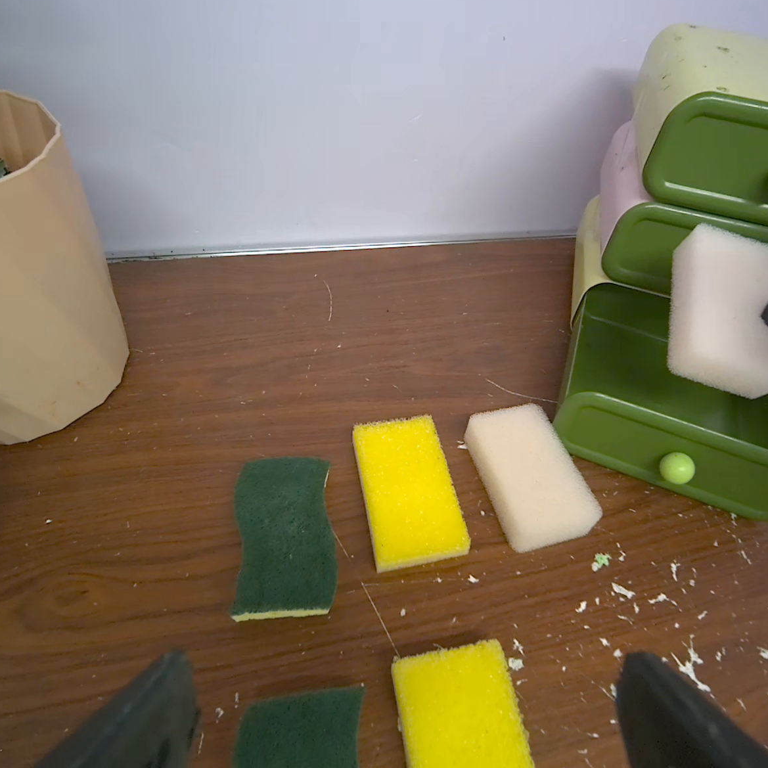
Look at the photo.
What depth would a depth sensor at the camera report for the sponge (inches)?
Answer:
12.0 inches
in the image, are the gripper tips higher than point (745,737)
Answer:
Yes
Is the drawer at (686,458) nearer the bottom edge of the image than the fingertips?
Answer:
No
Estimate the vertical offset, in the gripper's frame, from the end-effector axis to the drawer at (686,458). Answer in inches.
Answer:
4.2 inches down
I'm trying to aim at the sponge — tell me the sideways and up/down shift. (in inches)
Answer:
8.7 inches right and 0.1 inches up
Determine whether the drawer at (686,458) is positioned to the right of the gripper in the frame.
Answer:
Yes
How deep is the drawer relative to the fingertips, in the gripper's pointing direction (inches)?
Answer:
9.3 inches
